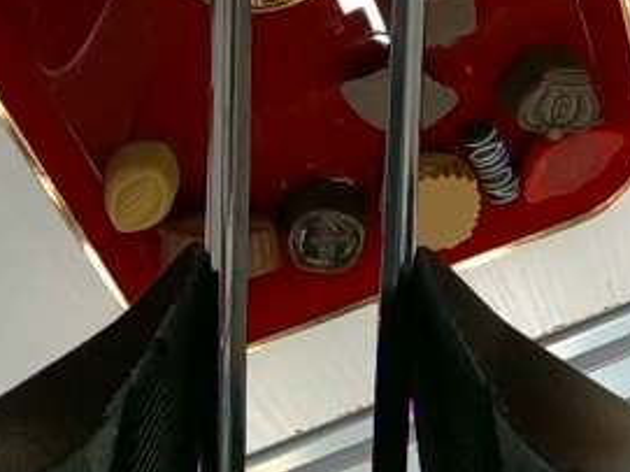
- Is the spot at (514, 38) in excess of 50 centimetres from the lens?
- No.
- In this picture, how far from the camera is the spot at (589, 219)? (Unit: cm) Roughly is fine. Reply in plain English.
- Close to 28 centimetres.
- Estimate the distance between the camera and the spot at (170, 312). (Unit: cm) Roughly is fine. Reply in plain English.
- 11 centimetres.
